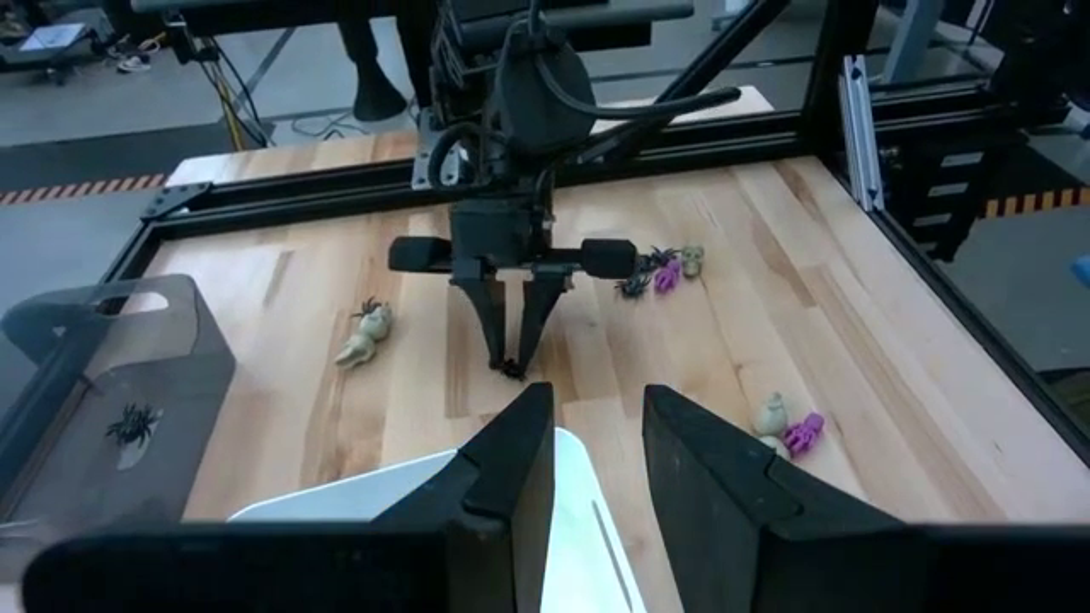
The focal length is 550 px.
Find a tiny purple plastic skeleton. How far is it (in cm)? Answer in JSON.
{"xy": [801, 436], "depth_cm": 36.1}
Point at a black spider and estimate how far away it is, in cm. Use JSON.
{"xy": [130, 431], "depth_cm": 41.2}
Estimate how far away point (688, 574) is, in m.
0.081
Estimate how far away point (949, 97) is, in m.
0.622
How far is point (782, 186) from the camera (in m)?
0.568
